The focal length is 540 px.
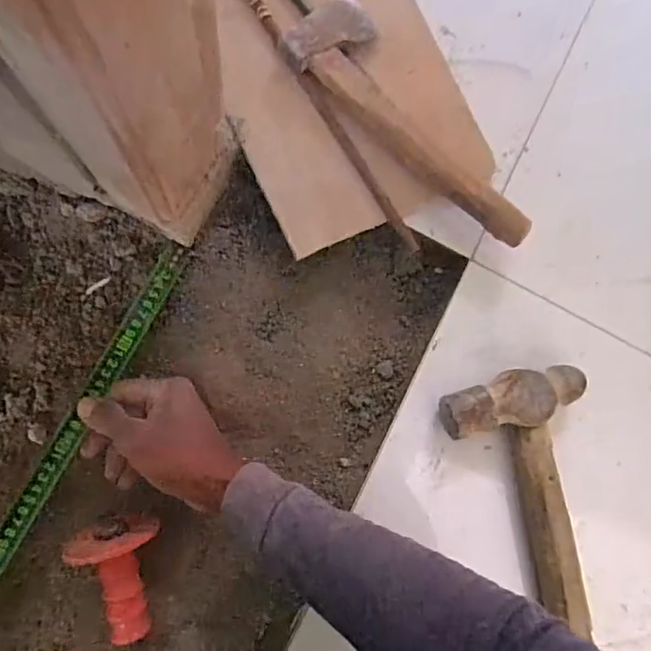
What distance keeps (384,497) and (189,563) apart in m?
0.189

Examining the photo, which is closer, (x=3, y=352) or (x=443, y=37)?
(x=3, y=352)

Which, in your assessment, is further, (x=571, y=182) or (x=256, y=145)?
(x=571, y=182)

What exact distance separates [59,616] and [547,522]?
1.448 feet

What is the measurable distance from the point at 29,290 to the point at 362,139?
1.142 ft

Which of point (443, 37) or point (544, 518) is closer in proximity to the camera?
point (544, 518)

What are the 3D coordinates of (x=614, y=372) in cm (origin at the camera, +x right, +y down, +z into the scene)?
(27.8, 4.5, 52.6)

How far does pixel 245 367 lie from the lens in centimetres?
51.3

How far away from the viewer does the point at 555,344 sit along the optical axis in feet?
1.733

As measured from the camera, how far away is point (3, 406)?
1.616 feet

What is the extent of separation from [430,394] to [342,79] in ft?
0.973

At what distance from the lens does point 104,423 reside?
444mm

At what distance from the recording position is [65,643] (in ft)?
1.573

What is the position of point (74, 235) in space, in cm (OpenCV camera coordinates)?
(-24.5, -8.8, 52.2)

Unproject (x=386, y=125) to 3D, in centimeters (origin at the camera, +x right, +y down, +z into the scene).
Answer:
(5.5, -18.1, 49.0)

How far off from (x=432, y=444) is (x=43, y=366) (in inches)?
14.51

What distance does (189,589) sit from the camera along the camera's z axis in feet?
1.608

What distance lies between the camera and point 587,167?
0.556m

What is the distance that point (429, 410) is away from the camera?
1.647 feet

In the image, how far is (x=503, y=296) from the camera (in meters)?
0.526

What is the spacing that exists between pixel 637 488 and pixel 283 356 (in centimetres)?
36.3
